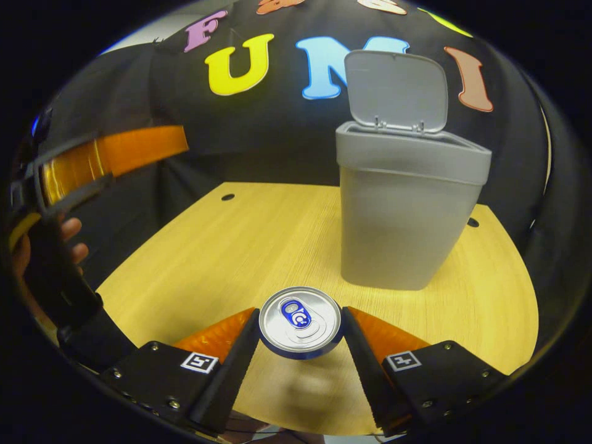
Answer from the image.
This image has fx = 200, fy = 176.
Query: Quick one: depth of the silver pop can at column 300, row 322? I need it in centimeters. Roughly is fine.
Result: Roughly 12 cm
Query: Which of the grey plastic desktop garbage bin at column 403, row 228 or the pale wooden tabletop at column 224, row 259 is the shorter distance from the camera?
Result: The grey plastic desktop garbage bin
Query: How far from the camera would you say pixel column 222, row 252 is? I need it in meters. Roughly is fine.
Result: Roughly 0.44 m
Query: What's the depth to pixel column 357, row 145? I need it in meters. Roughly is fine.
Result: Roughly 0.19 m
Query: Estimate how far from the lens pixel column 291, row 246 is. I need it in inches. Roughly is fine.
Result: Roughly 17 in
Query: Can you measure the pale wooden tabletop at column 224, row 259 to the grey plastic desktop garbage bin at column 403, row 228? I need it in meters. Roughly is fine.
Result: Roughly 0.37 m
